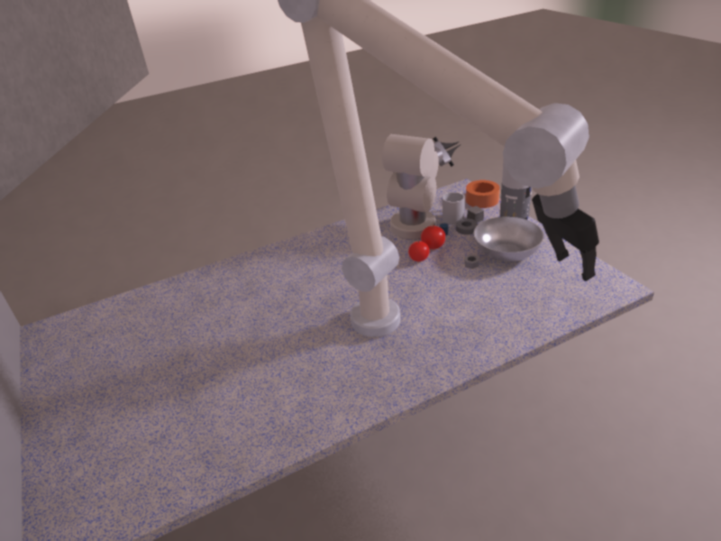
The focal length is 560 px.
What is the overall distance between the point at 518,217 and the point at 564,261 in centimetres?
19.2

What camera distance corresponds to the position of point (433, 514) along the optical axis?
5.543 ft

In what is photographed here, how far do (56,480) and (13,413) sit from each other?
21.3 centimetres

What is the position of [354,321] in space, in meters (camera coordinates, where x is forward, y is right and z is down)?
(1.408, -0.015, 0.127)

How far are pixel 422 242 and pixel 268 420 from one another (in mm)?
698

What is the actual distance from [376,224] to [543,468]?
3.418ft

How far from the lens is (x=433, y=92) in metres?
0.921

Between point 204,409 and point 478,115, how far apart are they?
0.852 meters

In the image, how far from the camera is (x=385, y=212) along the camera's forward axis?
75.07 inches

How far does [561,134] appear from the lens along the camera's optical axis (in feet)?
2.634

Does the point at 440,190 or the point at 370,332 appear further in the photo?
the point at 440,190

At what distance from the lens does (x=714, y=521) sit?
5.253 ft

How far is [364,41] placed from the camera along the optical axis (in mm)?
971

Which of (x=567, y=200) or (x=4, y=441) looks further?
(x=4, y=441)

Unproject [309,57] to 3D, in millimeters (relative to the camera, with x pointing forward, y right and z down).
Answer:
(1091, -98, -412)

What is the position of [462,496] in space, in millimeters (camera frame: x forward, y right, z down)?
(1729, 313, 691)

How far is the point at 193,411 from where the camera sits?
1254mm

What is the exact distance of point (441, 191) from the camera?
1993 mm

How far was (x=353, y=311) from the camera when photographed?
1.437 m

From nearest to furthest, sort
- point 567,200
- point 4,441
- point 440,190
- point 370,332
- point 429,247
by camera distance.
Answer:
point 567,200 → point 4,441 → point 370,332 → point 429,247 → point 440,190

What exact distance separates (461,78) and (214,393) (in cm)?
86.6

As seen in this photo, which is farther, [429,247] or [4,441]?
[429,247]

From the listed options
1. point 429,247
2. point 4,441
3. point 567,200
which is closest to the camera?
point 567,200
